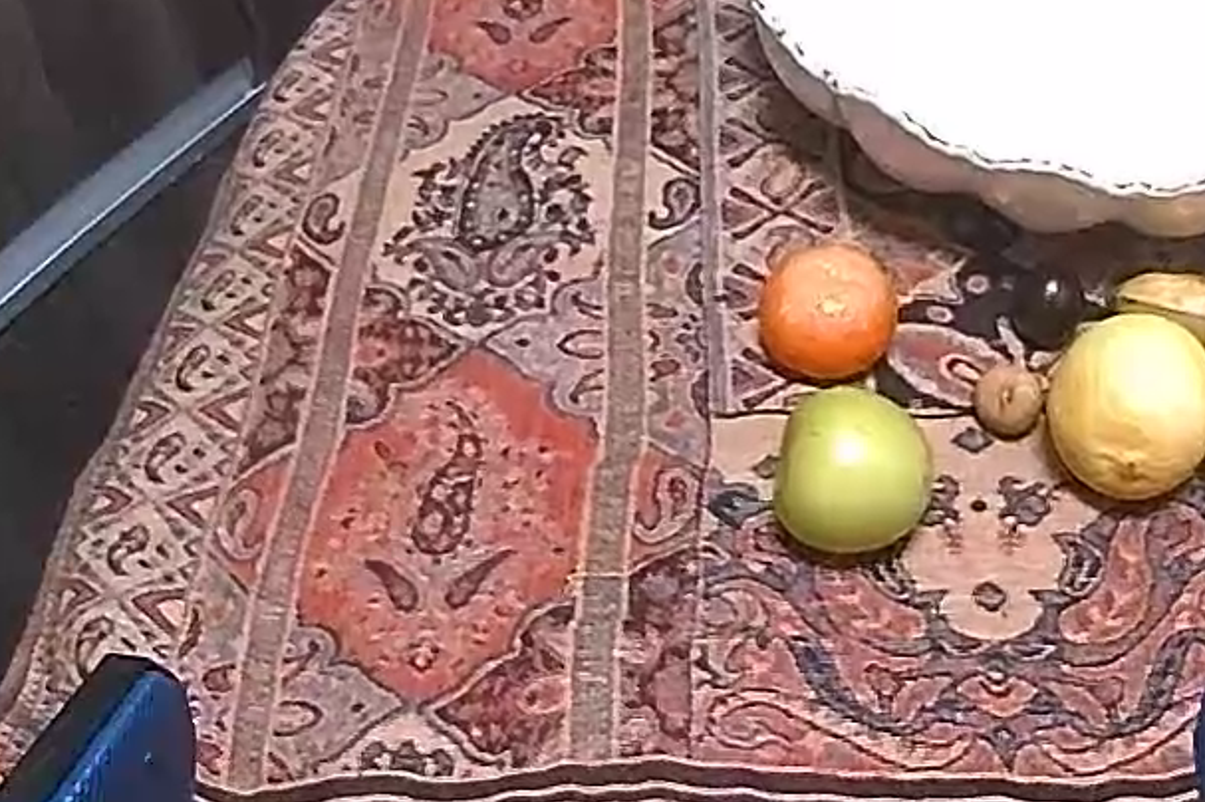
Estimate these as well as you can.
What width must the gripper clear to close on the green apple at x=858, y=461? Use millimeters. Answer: 44 mm
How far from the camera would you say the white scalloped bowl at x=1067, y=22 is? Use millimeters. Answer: 527 mm
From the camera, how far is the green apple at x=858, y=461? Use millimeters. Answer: 341 mm
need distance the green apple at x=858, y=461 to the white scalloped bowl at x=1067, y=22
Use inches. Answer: 11.2 in
